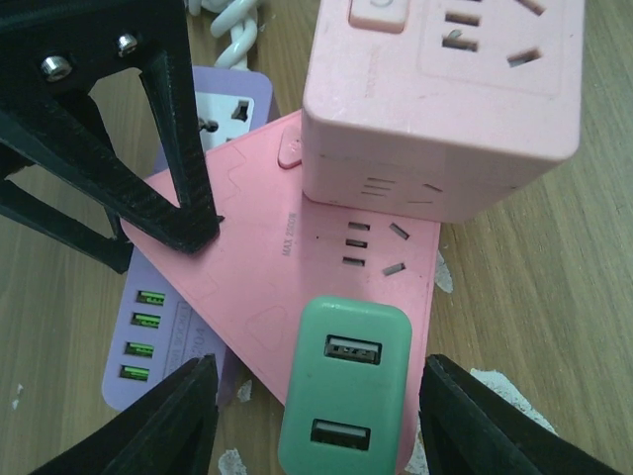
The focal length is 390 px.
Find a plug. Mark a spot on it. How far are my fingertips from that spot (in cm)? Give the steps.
Where the fingertips would meet: pixel (318, 380), depth ≈ 9.5 cm
Plug: pixel (341, 423), depth ≈ 8.4 cm
Ahead = object depth - fingertip depth = 8.4 - 9.5 = -1.1 cm
Right of the fingertips ≈ 0.5 cm
Down from the fingertips ≈ 0.5 cm
Total distance = √(ahead² + right² + down²) = √((-1.1)² + 0.5² + 0.5²) = 1.3 cm
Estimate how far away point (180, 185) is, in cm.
12.7
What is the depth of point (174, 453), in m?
0.074
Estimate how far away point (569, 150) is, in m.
0.078
